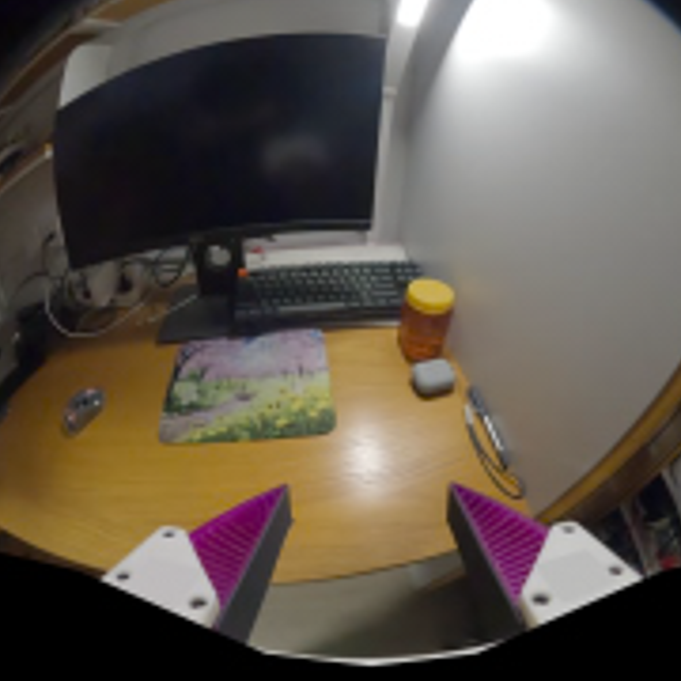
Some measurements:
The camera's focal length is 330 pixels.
Q1. Please compute the straight-line distance between pixel (346, 266) and pixel (588, 296). Report lengths in mm.
A1. approximately 453 millimeters

Q2. Please compute the straight-line distance between pixel (421, 486) and pixel (565, 122). Report lengths in mm.
A2. approximately 465 millimeters

Q3. Please compute the straight-line distance between pixel (130, 421) and pixel (542, 550). Report lengths in mm.
A3. approximately 535 millimeters

